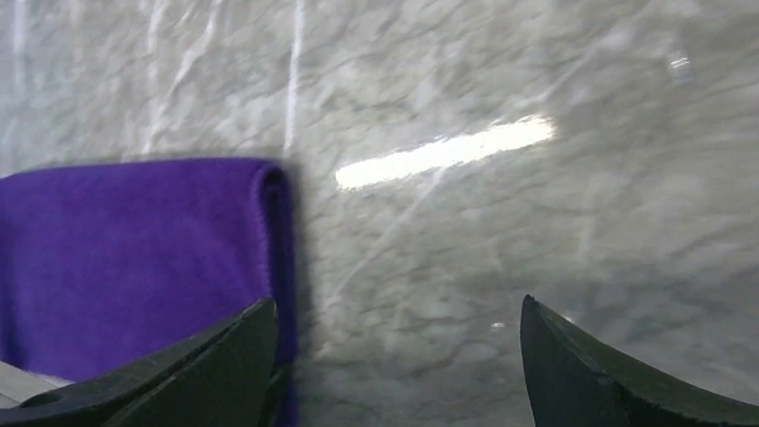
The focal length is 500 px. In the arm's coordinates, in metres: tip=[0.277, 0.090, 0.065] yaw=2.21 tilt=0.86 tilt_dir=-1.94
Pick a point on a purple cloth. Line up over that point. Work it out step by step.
Purple cloth: pixel (124, 258)
Spot straight below the gripper: (476, 276)
Offset right in the image: about -0.216 m
Offset up in the image: about -0.012 m (as if seen from straight overhead; perspective puts the point's pixel above the landing spot)
Image right, in the arm's axes = (cos(yaw), sin(yaw)) = (cos(2.21), sin(2.21)) = (-0.597, 0.803)
Image up, in the arm's axes = (-sin(yaw), cos(yaw)) = (-0.803, -0.597)
Move = offset right * image right + offset up * image up = -0.216 * (-0.597, 0.803) + (-0.012) * (-0.803, -0.597) = (0.139, -0.166) m
Target = tip + move = (0.277, 0.090) + (0.139, -0.166) = (0.416, -0.076) m
Distance to move = sqrt(0.139^2 + (-0.166)^2) = 0.217 m
Lined up to begin with (within 0.02 m)? 0.217 >= 0.02, so no
